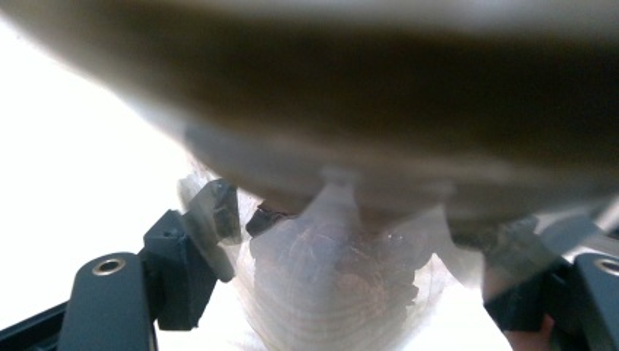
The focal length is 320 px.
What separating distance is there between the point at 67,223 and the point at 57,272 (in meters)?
0.029

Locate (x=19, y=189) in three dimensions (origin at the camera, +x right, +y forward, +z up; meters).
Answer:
(-0.175, 0.191, -0.009)

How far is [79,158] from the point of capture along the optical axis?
0.204 meters

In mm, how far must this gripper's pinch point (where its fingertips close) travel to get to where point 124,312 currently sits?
73

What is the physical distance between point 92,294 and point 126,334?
0.51 inches

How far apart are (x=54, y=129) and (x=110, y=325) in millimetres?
229

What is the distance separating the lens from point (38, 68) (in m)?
0.258

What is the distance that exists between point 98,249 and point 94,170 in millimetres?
57

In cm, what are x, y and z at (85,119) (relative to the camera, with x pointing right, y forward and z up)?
(-15.9, 22.4, 4.0)

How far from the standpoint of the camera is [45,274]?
161 mm

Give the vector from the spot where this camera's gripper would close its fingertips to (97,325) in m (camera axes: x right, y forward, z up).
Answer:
(-0.043, -0.062, -0.018)

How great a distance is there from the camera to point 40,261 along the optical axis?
0.542 ft

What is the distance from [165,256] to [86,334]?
2.2cm

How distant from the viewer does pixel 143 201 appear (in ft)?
0.607

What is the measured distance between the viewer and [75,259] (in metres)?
0.166

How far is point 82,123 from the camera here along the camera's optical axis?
0.222 meters

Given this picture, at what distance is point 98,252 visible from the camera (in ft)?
0.551

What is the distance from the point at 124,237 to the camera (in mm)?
172

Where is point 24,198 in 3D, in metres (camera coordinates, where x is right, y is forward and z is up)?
(-0.169, 0.187, -0.014)
